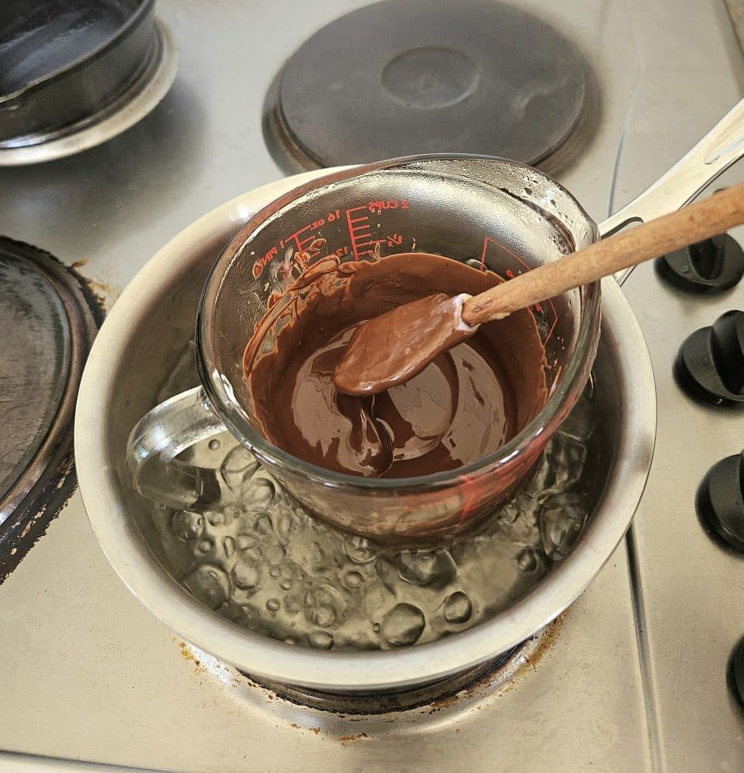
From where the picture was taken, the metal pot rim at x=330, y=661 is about 28.5 centimeters away.
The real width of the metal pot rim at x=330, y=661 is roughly 16.7 centimeters.
